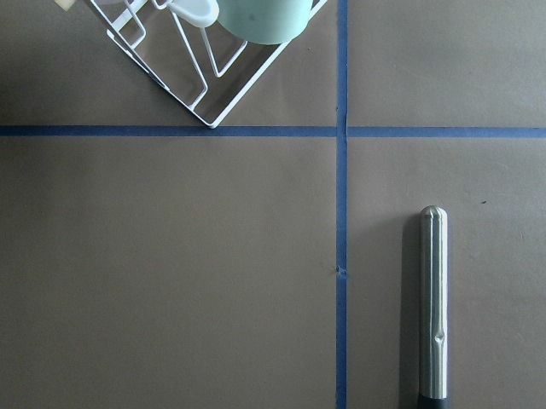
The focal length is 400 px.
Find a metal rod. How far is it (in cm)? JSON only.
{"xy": [433, 307], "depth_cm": 36.6}
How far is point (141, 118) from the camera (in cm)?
37.6
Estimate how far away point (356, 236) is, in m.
0.378
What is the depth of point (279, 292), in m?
0.378
